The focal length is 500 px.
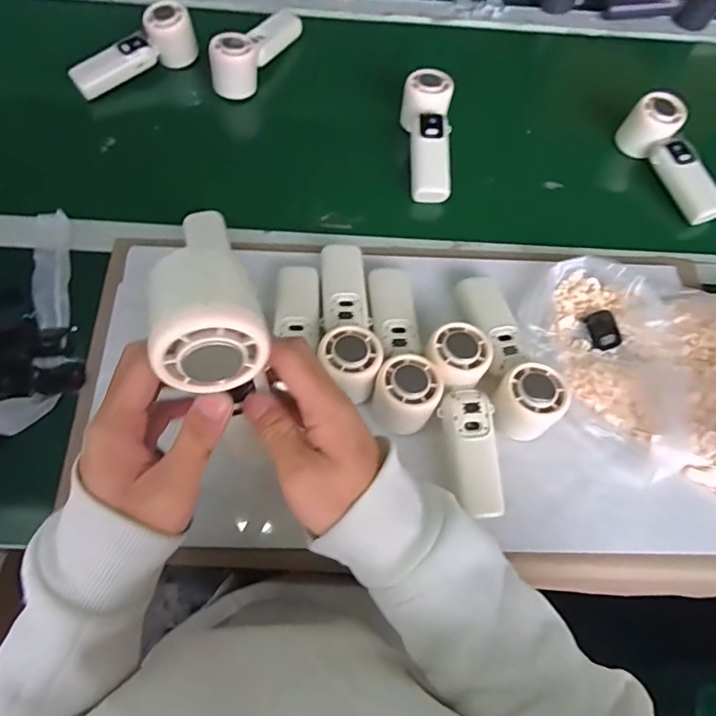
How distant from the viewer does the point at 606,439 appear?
0.481 metres

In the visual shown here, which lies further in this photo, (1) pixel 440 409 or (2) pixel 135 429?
(1) pixel 440 409

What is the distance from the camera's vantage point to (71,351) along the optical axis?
0.475 m

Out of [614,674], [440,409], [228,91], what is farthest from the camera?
[228,91]

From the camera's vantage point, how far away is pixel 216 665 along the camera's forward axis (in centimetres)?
31.0

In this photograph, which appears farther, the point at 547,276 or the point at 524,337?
the point at 547,276

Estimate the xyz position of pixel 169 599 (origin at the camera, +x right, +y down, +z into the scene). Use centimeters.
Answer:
(-20.6, 26.4, 53.6)

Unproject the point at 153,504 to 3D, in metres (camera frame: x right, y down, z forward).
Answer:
(-0.102, 0.073, 0.245)

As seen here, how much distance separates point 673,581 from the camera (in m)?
0.472

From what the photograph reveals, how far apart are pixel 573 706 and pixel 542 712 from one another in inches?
0.71

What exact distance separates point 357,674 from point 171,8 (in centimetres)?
74.3

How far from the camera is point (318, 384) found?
0.276m

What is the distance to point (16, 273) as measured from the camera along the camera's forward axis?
1.639ft

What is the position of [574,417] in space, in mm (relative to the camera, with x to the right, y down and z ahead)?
(201, 56, 477)

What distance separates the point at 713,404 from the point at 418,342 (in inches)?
11.10

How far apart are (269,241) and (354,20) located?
0.412 m

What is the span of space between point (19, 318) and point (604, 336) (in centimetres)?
58.2

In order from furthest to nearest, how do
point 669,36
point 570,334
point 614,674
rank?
point 669,36 > point 570,334 > point 614,674

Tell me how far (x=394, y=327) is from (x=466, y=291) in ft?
0.307

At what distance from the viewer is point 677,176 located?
2.033ft

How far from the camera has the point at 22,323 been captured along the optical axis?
18.73 inches

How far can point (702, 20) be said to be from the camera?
76.2cm

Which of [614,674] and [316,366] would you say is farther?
[614,674]
